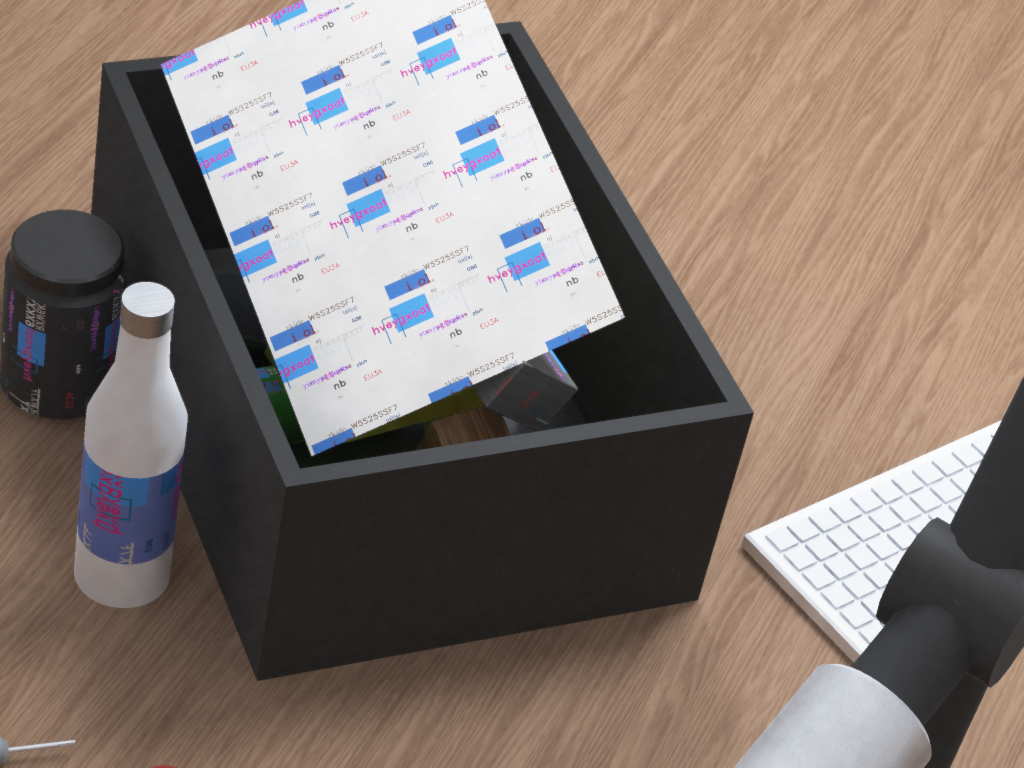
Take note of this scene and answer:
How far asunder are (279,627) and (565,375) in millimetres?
239

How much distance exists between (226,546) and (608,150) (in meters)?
0.560

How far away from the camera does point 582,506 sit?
175.1cm

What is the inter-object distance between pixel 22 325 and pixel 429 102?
0.974 ft

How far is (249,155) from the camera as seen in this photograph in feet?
6.037

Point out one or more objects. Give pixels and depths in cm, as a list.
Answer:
- jar (60, 311): 181.8 cm

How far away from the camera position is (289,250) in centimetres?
181.2

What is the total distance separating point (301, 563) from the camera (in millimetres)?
1692

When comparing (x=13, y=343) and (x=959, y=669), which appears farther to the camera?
(x=13, y=343)

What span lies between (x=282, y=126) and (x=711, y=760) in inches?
19.14

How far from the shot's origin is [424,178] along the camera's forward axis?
1.811m

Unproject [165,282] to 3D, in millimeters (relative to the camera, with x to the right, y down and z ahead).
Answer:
(-220, -65, 1826)

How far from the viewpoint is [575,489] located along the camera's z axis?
1.738 metres

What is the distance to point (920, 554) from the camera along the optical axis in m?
1.330

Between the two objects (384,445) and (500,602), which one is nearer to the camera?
(500,602)

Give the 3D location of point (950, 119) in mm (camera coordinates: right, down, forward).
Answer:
(350, -211, 2293)

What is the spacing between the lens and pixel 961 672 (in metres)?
1.324

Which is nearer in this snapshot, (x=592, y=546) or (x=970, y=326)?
(x=592, y=546)
